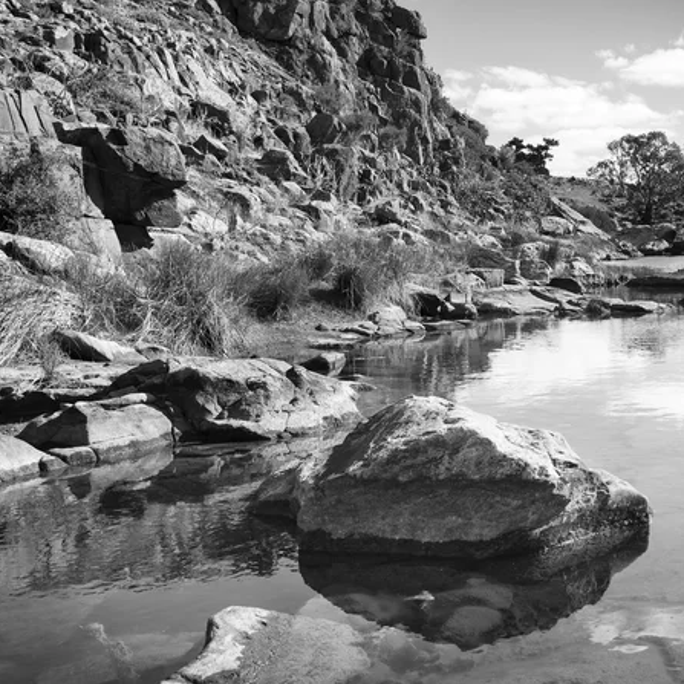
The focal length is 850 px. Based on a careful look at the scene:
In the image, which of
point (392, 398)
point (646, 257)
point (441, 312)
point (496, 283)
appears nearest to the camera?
point (392, 398)

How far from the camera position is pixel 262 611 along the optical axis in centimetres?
431

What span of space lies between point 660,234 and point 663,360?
59.1m

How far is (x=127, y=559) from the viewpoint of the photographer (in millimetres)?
5511

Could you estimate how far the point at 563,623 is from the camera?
4.39 m

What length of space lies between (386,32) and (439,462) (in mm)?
60737

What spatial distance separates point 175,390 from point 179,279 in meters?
4.15

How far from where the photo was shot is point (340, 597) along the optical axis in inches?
190

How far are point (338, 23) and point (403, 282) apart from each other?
42.4 meters

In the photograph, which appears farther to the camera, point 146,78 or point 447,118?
point 447,118

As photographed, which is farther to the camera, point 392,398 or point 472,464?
point 392,398

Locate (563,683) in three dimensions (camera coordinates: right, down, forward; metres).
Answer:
(0.98, 1.51, 3.75)

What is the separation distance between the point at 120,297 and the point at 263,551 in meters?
7.50

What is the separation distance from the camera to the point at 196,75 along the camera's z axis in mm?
39682

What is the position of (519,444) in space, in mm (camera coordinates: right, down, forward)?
(1184, 684, 5658)

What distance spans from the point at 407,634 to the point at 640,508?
2153 mm

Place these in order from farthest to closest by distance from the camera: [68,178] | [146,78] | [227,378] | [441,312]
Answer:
1. [146,78]
2. [441,312]
3. [68,178]
4. [227,378]

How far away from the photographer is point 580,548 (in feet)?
17.7

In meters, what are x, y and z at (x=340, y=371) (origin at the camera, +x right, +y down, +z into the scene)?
(-0.02, 0.44, 13.01)

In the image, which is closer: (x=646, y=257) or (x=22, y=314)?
(x=22, y=314)

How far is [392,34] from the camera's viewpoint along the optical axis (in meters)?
61.7

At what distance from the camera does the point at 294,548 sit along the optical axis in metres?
5.65

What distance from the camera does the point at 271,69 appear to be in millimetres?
49158
